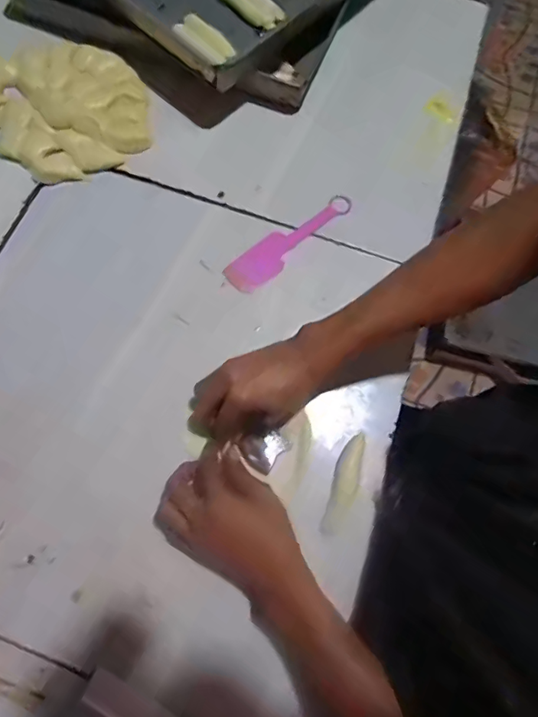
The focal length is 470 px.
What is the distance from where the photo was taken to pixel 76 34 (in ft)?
2.04

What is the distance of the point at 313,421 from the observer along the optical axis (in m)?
0.51

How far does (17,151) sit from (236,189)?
1.232ft

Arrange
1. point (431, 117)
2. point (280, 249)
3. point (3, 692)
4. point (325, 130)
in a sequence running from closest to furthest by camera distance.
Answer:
point (3, 692)
point (280, 249)
point (431, 117)
point (325, 130)

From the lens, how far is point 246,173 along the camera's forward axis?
80.2 centimetres

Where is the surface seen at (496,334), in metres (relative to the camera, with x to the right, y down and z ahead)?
(0.624, -0.070, 1.322)

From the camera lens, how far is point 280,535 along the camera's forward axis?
0.41 m

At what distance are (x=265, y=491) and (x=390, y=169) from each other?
0.52 meters

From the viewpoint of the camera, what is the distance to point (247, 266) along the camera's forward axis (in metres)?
0.56

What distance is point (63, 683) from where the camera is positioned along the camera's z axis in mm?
438

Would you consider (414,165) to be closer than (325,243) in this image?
No

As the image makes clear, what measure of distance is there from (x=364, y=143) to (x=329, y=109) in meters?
0.07

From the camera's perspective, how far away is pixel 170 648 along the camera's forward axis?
1.463ft

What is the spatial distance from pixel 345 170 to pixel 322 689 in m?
0.66

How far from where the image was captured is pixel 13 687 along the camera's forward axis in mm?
426

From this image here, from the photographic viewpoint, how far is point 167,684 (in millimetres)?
433

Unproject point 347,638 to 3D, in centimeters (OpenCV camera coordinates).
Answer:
(5.9, 21.0, 38.1)

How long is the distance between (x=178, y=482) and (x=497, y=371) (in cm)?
123.1

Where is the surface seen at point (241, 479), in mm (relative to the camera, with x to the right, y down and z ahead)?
(-25, 107, 435)

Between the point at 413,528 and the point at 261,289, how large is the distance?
0.965 ft

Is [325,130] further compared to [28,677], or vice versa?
[325,130]

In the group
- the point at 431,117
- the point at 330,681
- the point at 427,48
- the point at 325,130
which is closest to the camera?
the point at 330,681

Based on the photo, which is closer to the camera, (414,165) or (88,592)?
(88,592)
